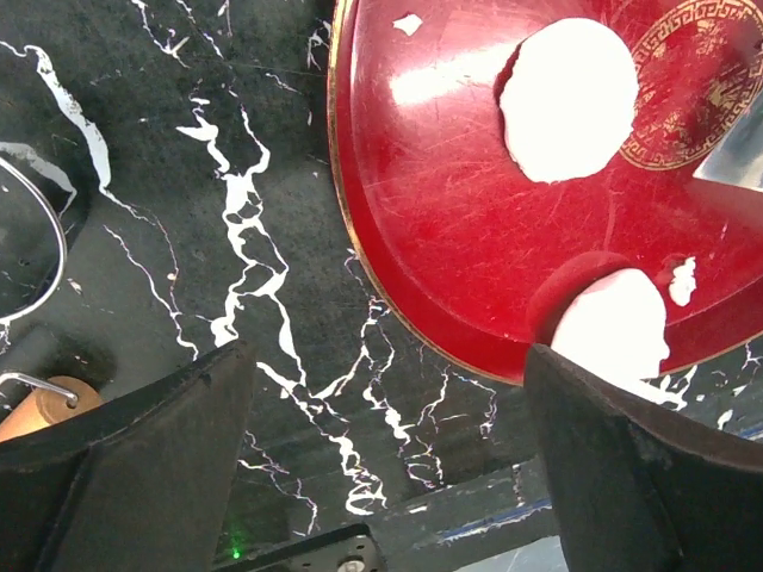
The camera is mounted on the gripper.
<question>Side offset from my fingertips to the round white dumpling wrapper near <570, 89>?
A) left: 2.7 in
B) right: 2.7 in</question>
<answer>B</answer>
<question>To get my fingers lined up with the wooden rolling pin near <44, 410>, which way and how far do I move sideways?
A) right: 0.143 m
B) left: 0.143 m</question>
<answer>B</answer>
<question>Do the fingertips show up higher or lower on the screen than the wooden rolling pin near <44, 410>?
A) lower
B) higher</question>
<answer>B</answer>
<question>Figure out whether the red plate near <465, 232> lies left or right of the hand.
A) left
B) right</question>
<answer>B</answer>
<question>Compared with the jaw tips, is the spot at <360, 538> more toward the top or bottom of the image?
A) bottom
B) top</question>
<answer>A</answer>
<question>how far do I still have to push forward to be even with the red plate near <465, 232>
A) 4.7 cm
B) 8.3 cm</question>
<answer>B</answer>
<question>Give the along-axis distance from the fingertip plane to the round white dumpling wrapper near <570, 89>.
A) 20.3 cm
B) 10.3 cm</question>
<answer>B</answer>
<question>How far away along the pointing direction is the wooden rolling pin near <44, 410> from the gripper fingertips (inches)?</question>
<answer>0.6 in</answer>
